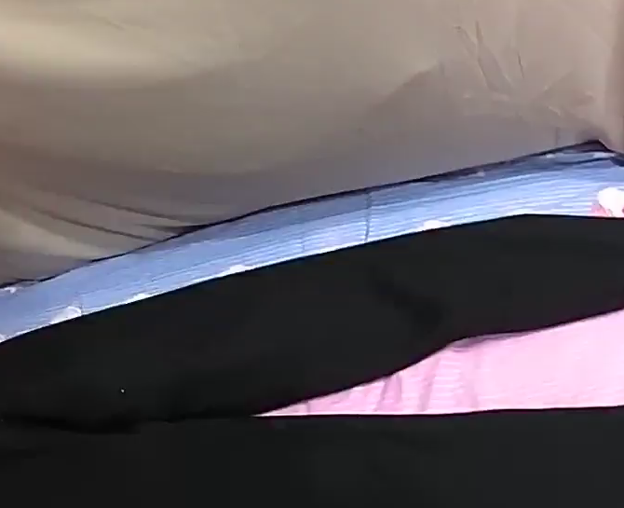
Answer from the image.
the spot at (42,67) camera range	17.0 in
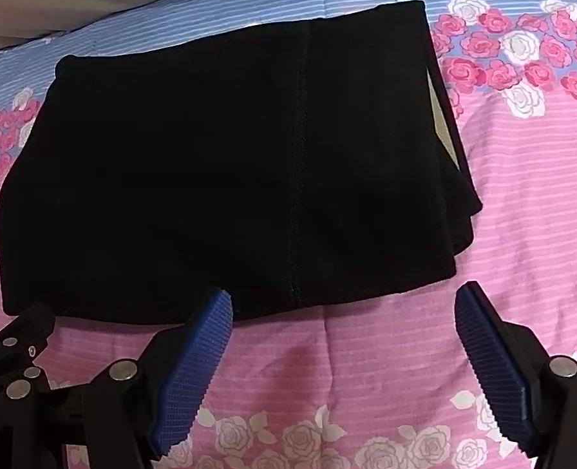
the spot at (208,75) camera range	7.7 in
